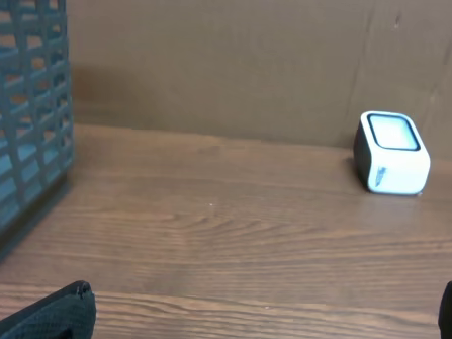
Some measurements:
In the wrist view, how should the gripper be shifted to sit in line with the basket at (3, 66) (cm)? left: 20.2cm, up: 4.2cm
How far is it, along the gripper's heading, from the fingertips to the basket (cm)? about 19.8cm
